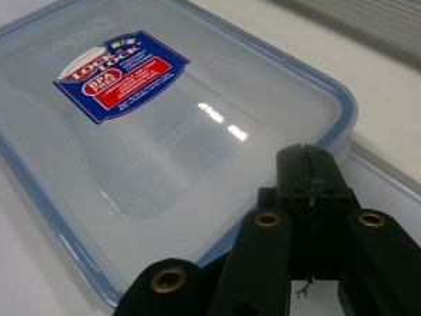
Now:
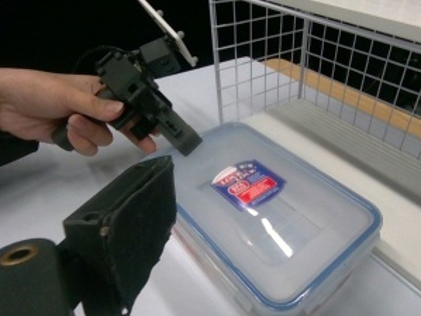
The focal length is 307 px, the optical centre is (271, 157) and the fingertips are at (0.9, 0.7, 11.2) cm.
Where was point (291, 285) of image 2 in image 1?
[179, 251]
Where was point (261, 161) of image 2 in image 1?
[151, 32]
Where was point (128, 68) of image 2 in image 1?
out of view
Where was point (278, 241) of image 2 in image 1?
[163, 166]
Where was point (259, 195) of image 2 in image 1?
[136, 91]
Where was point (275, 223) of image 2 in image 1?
[161, 134]
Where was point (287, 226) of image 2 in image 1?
[189, 132]
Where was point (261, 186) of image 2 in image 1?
[141, 76]
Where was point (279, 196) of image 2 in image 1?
[177, 85]
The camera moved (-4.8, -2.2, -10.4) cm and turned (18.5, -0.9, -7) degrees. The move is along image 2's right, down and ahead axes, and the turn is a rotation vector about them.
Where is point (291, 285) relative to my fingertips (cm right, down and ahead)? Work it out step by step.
In image 1: (179, 251)
Lens distortion: small
Corrected for the turn = (179, 251) rotated by (-18.5, 0.9, 7) degrees = (150, 360)
Parallax in x = 150 − 291 = -141 px
Pixels from centre = 150 − 271 = -121 px
Depth = (focal length × move right − pixels from centre × move ahead) / parallax = (307 × (-4.8) − (-121) × (-10.4)) / (-141) = (-1473.6 − 1258.4) / (-141) = -2732 / (-141) = 19.4 cm
Right of the camera = (x − centre x) × depth / focal length = (291 − 271) × 19.4 / 307 = 1.3 cm
Down from the camera = (y − centre y) × depth / focal length = (285 − 157) × 19.4 / 307 = 8.1 cm
Offset = (right, down, depth) − fingertips = (1.3, 8.1, 19.4) − (0.9, 0.7, 11.2) = (0.4, 7.4, 8.2) cm
Is that point where the fingertips would close? no
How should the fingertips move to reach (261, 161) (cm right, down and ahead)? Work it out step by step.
In image 1: (151, 32)
Lens distortion: small
Corrected for the turn = (151, 32) rotated by (-18.5, 0.9, 7) degrees = (175, 126)
Parallax in x = 175 − 261 = -86 px
Pixels from centre = 175 − 271 = -96 px
Depth = (focal length × move right − pixels from centre × move ahead) / parallax = (307 × (-4.8) − (-96) × (-10.4)) / (-86) = (-1473.6 − 998.4) / (-86) = -2472 / (-86) = 28.7 cm
Right of the camera = (x − centre x) × depth / focal length = (261 − 271) × 28.7 / 307 = -0.9 cm
Down from the camera = (y − centre y) × depth / focal length = (161 − 157) × 28.7 / 307 = 0.4 cm
Offset = (right, down, depth) − fingertips = (-0.9, 0.4, 28.7) − (0.9, 0.7, 11.2) = (-1.8, -0.3, 17.5) cm
Is that point where the fingertips would close? no
